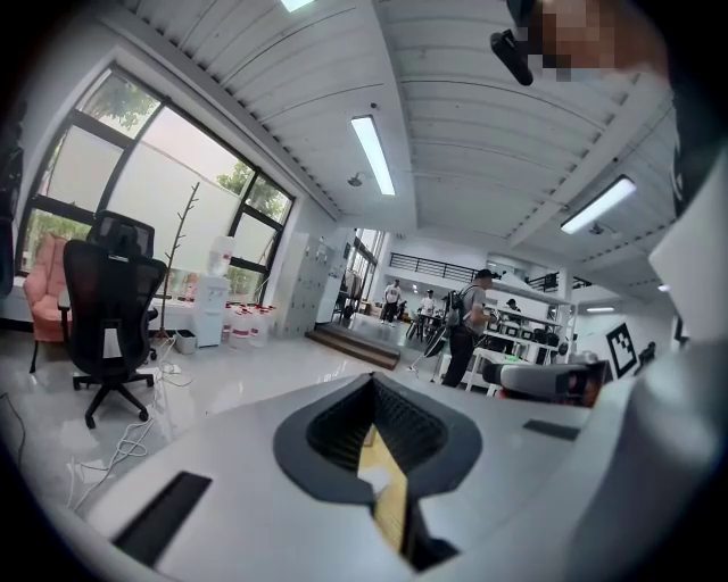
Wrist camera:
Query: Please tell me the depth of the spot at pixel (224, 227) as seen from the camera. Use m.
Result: 1.997m
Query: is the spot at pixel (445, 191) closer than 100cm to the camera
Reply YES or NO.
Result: NO
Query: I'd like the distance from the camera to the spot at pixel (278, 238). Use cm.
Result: 291.9cm
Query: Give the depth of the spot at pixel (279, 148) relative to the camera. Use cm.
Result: 196.9cm
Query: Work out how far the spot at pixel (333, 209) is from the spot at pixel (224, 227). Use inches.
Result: 91.9in
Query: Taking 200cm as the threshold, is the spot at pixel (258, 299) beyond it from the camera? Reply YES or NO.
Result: YES
